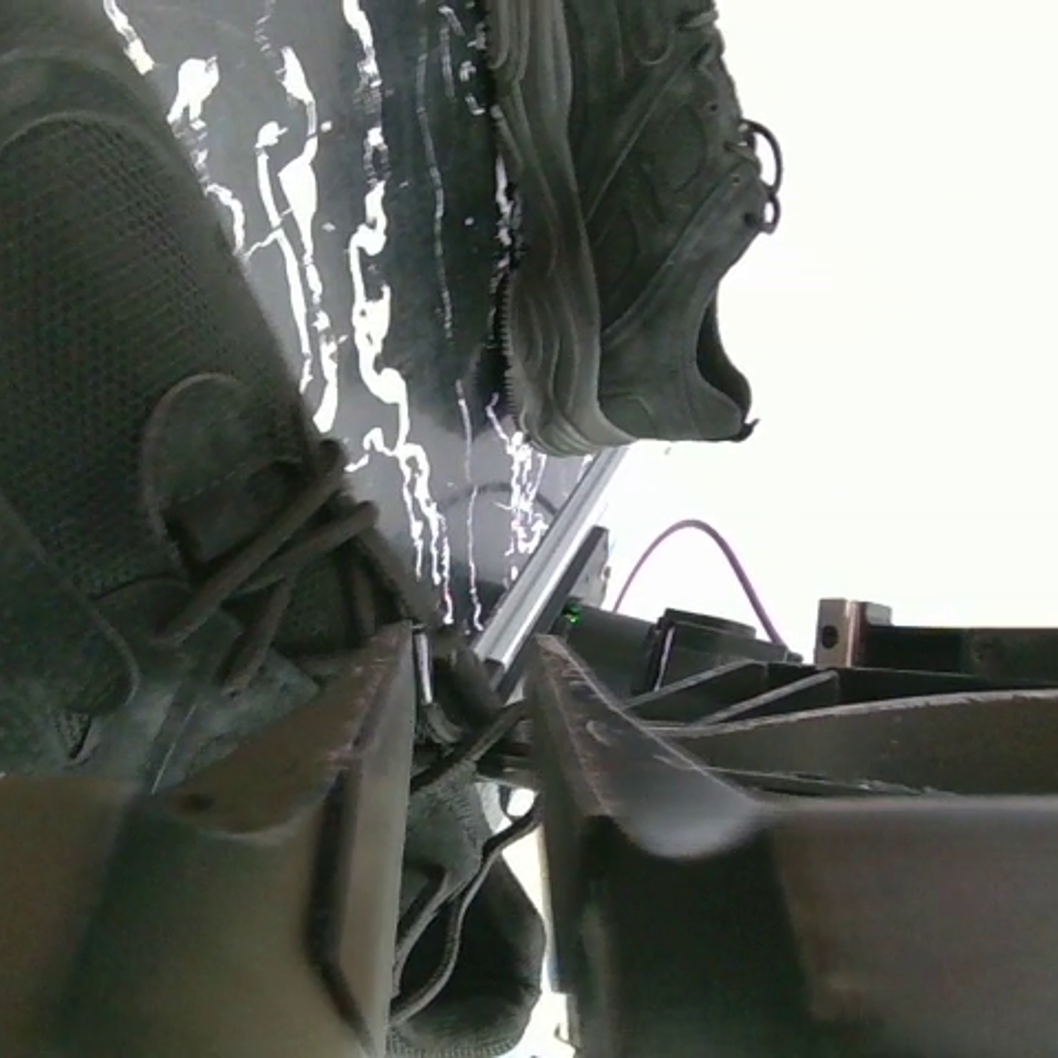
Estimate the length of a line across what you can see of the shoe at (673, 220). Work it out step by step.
Physical span: about 11.3 cm
Edge pixels: (520, 228), (777, 215)
Span in the image = sqrt((777 - 520)^2 + (228 - 215)^2) = 257 px
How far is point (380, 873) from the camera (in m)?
0.089
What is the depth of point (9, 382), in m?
0.116
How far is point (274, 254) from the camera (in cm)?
25.1
